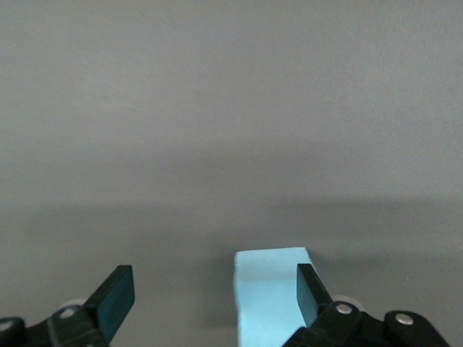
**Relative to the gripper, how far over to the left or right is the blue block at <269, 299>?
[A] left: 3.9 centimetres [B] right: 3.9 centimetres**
[B]

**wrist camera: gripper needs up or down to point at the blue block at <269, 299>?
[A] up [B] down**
[B]

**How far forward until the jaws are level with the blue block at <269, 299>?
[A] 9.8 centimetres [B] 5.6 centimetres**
[B]

